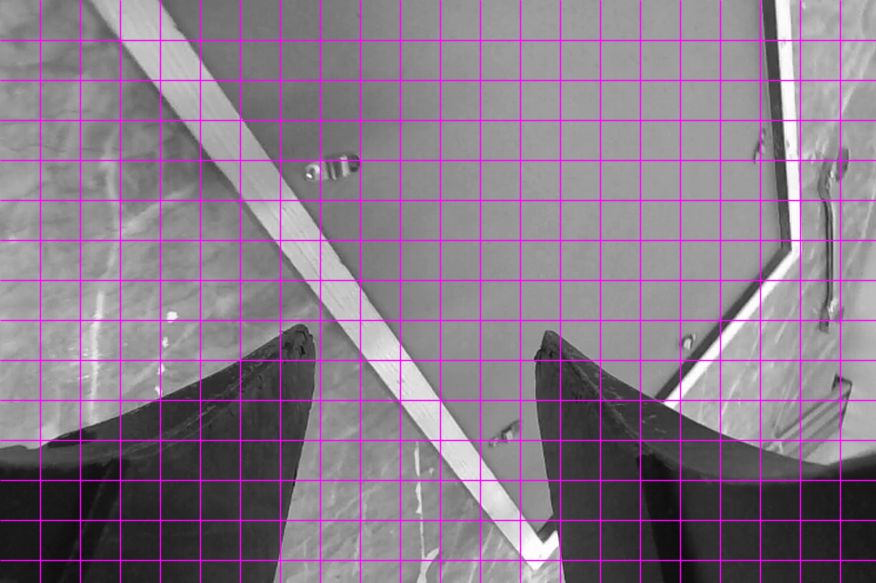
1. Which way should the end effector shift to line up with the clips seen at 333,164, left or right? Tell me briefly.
Left for the clips seen at 333,164.
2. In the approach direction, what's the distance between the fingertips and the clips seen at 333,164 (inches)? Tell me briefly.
The clips seen at 333,164: 3 inches.
